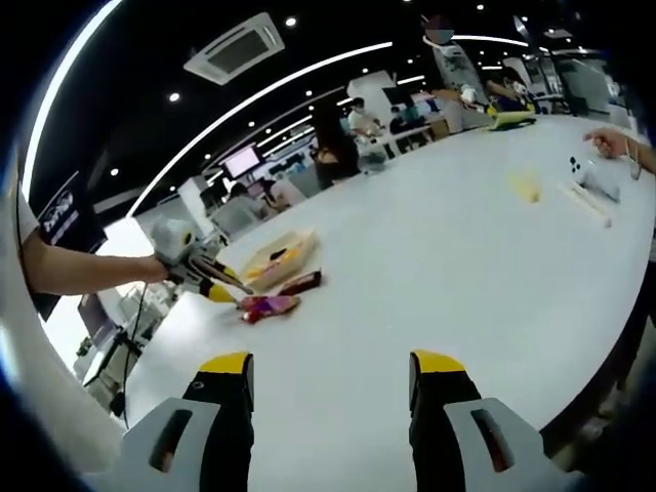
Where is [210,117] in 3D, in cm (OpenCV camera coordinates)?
(-229.1, -258.7, 302.8)

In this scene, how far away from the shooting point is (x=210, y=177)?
4.687 m

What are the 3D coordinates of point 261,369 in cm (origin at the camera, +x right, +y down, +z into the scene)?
(-8.6, 14.2, 23.0)

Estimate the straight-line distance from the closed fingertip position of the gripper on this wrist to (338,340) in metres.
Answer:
0.102

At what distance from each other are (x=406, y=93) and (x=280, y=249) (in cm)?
439.1

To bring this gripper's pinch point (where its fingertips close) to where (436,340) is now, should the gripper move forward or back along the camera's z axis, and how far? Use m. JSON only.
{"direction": "forward", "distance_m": 0.035}

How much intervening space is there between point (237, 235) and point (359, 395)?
211.3 centimetres

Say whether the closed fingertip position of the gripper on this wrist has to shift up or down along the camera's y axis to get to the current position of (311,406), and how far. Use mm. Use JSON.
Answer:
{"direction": "down", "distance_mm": 84}

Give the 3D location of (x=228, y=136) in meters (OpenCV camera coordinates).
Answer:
(-2.573, -2.908, 4.370)

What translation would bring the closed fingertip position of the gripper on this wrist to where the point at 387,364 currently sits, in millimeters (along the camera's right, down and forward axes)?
(38, 41, 40)

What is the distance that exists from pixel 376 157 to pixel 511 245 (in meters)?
0.796

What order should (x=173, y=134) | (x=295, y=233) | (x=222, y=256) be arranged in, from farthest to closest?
(x=173, y=134) > (x=222, y=256) > (x=295, y=233)

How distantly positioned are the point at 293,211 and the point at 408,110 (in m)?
3.439

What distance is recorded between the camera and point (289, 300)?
31.4 cm

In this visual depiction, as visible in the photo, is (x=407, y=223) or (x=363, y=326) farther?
(x=407, y=223)

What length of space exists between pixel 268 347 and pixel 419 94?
18.354ft

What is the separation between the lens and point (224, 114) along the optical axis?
3.032 meters

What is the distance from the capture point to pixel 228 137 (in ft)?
14.413

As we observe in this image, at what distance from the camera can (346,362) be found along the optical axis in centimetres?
19.2

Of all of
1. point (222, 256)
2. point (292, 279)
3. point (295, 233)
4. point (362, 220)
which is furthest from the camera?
point (222, 256)

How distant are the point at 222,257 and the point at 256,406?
3.153 ft

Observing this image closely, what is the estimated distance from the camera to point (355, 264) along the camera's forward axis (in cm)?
34.0

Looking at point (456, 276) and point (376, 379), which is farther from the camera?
point (456, 276)

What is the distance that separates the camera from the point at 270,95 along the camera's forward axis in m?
3.732

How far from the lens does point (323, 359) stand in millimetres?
207

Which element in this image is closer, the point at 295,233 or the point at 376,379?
the point at 376,379

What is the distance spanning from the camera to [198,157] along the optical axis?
4340 millimetres
